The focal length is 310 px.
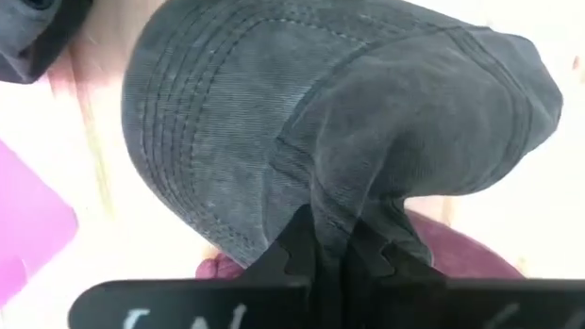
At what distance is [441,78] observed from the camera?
0.366 feet

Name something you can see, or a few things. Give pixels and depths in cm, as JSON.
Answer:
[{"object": "brim", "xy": [195, 127], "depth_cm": 13.9}]

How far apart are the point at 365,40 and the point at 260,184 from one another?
7.3 cm

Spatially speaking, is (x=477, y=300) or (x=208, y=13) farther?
(x=208, y=13)

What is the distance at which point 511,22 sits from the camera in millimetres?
164

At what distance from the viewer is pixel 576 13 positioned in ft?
0.535

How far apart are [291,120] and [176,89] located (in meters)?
0.055

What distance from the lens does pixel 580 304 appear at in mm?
34

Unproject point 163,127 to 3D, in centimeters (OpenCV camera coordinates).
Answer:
(-6.0, -1.7, 14.2)

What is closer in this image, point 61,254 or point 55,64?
point 55,64

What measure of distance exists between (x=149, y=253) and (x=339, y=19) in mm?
182

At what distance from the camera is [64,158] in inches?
7.27

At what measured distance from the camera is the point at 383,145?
100 mm

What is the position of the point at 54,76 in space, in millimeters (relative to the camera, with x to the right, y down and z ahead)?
(-134, -49, 172)

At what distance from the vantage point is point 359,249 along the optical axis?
0.234 ft

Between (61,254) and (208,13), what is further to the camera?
(61,254)

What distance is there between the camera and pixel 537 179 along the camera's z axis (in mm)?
188

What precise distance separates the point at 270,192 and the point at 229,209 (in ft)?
0.087
